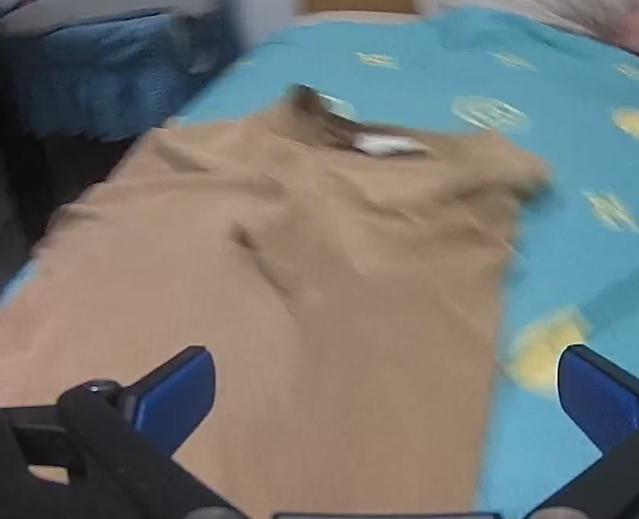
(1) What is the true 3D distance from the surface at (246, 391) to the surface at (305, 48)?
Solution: 613 mm.
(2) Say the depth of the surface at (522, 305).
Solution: 391 mm.
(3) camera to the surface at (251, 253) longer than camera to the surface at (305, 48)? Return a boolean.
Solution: False
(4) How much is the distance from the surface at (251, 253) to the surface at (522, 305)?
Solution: 194 mm.
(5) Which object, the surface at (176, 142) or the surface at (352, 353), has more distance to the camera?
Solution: The surface at (176, 142).
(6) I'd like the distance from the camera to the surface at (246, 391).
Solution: 334 mm.
